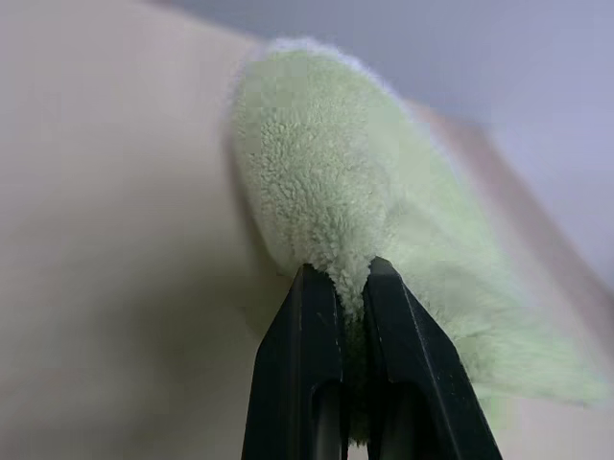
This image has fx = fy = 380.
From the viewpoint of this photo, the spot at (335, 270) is 3.0 inches away.
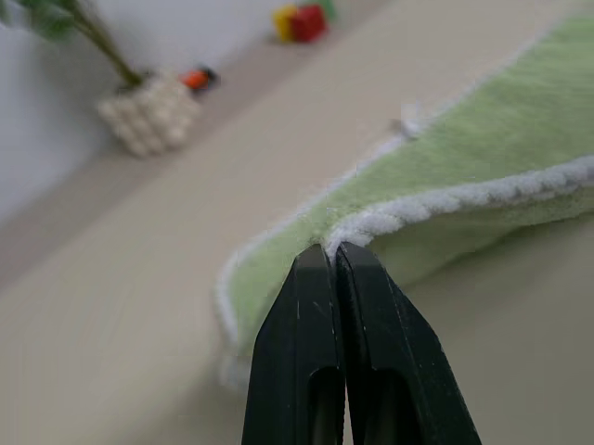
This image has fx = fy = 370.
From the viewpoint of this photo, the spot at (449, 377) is 2.3 inches away.
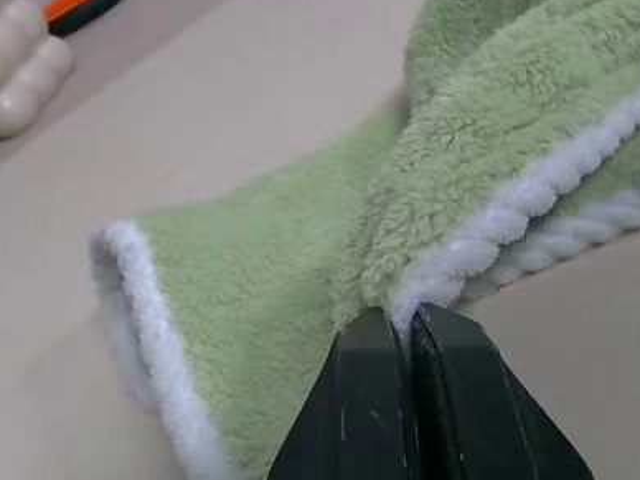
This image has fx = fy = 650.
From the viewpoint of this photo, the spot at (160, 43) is 15.1 inches away.
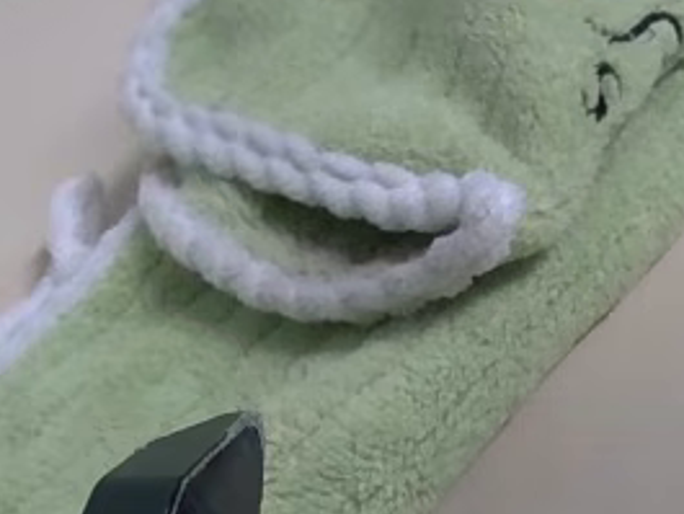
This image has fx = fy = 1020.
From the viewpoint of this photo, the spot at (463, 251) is 6.6 inches away.
